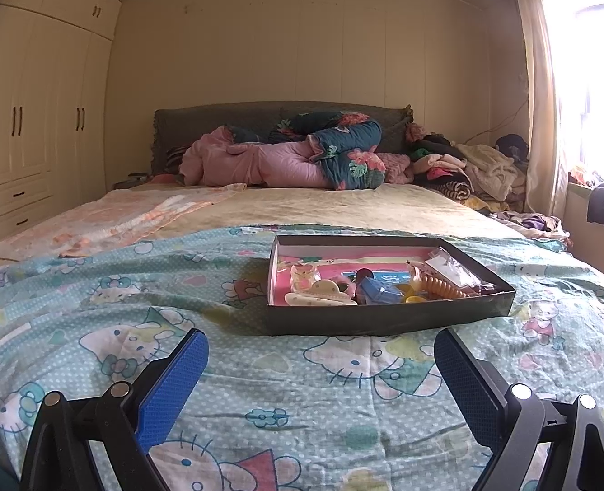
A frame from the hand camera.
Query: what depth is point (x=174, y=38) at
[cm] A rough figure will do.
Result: Somewhere near 191cm.
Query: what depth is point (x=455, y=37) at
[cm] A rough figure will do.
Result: Somewhere near 190cm.
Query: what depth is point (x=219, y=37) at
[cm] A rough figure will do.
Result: Somewhere near 195cm.
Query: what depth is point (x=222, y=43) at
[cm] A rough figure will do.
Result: Somewhere near 197cm.
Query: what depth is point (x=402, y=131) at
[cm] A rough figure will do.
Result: Somewhere near 201cm.
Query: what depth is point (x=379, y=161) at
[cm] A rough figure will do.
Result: Somewhere near 132cm.
